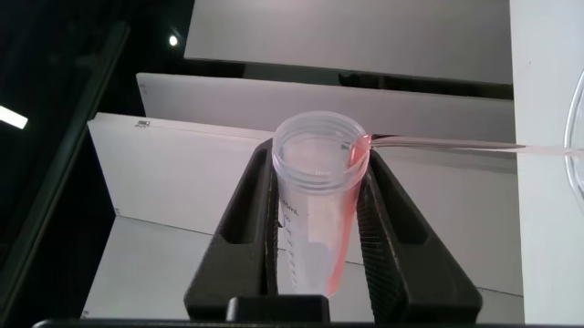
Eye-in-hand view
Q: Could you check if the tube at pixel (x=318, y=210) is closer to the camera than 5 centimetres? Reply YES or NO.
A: NO
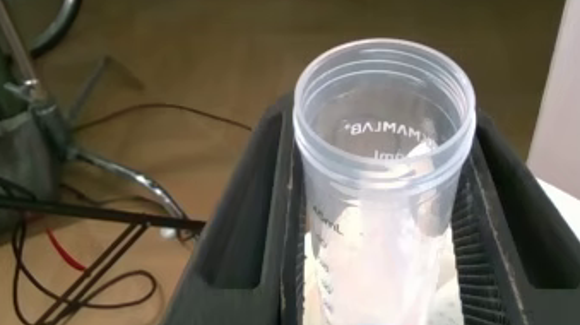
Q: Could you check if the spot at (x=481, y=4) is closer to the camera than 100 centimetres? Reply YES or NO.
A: NO
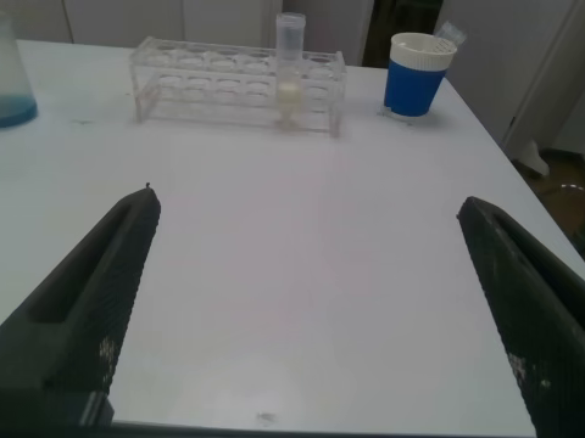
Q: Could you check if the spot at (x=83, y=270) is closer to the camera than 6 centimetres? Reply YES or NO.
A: NO
